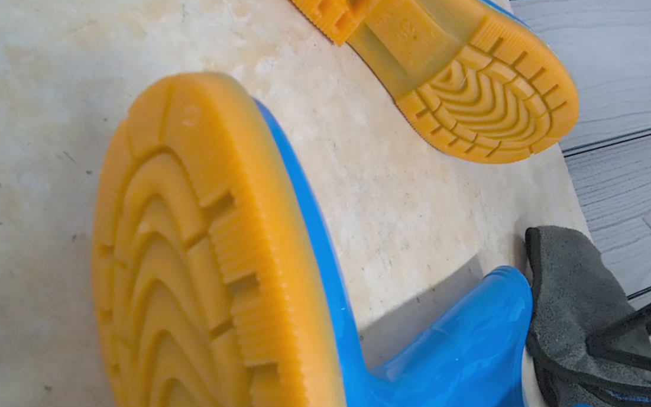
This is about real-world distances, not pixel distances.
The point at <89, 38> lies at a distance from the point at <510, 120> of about 24.4 cm.
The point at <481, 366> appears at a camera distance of 22.5 cm.
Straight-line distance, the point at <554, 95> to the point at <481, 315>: 13.1 cm.
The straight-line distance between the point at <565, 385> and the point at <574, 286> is 8.0 cm.
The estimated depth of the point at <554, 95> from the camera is 26.0 cm.
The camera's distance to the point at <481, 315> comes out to 23.9 cm.
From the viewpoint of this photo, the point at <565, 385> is 33.0 cm away.
